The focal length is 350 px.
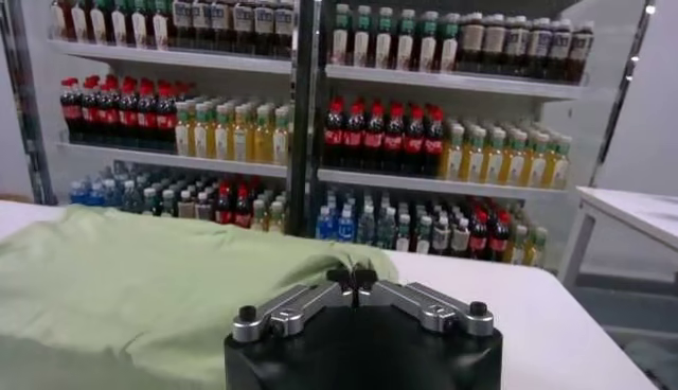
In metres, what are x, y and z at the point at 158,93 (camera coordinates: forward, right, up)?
(1.246, -0.659, 0.376)

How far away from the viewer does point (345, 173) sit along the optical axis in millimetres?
1231

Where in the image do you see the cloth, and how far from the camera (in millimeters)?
(138, 291), 405 millimeters

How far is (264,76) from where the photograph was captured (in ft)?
4.85

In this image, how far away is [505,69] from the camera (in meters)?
1.17

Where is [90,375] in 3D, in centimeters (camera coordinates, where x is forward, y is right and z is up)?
(30.0, -21.7, -15.2)

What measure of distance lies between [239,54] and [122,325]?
107.3 centimetres

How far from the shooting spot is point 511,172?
1.22 meters

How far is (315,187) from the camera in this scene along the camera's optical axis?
1249 millimetres

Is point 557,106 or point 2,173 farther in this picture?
point 2,173

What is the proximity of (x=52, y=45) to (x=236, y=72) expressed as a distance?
625mm

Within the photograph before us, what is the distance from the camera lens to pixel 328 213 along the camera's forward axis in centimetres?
131.4

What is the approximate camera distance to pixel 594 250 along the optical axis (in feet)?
6.24

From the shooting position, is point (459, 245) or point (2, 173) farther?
point (2, 173)

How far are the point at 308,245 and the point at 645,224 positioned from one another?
31.75 inches

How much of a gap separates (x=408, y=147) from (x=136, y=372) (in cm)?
106.0

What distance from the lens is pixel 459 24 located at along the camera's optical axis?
3.773ft

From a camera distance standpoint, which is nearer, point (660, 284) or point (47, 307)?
point (47, 307)
